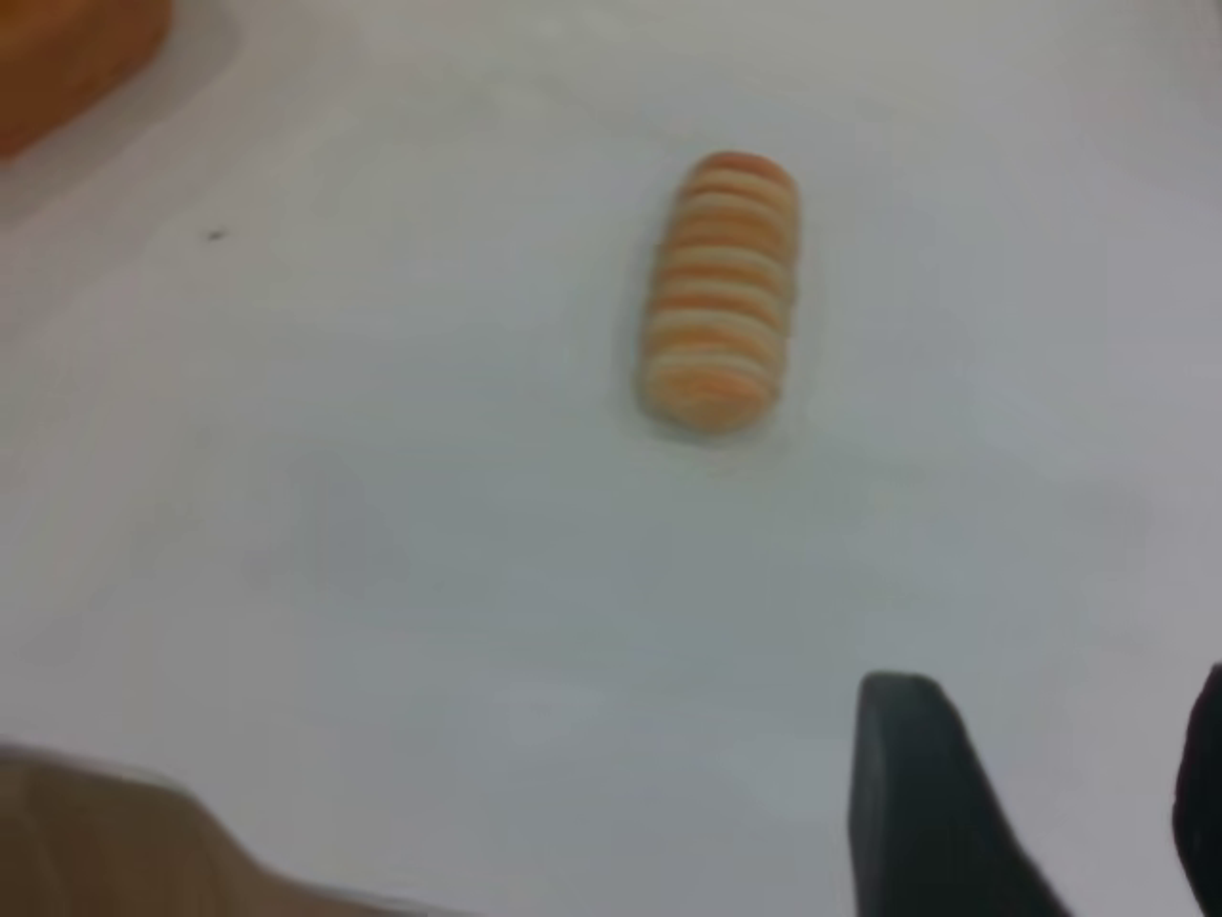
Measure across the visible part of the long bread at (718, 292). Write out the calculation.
Physical span ≈ 6.3 cm
Endpoints: (649, 283), (795, 303)
Span in the image = √((795 − 649)² + (303 − 283)²) = 147 px
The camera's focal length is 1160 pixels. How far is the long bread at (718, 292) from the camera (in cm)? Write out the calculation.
Distance = focal length × physical span / span in the image = 1160 × 6.3 / 147 = 49.7 cm
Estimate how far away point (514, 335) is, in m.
0.52
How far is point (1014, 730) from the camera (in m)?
0.44
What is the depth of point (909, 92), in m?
0.62
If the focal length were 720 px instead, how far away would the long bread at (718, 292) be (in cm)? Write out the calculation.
Distance = focal length × physical span / span in the image = 720 × 6.3 / 147 = 30.9 cm
